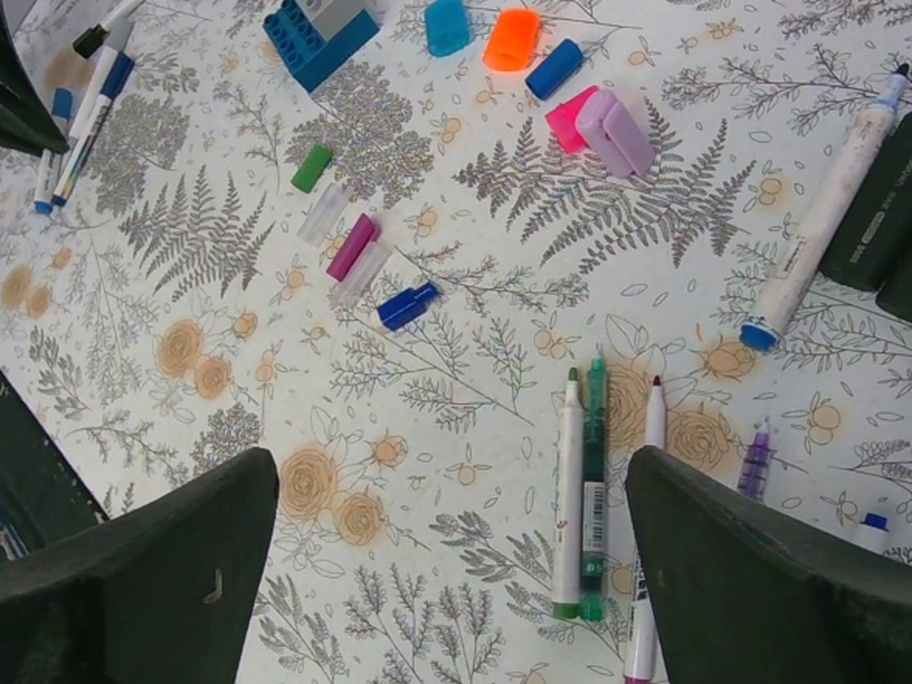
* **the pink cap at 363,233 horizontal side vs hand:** left
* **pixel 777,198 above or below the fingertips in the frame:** above
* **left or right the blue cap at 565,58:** right
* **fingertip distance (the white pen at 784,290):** 7.7 inches
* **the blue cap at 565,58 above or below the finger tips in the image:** above
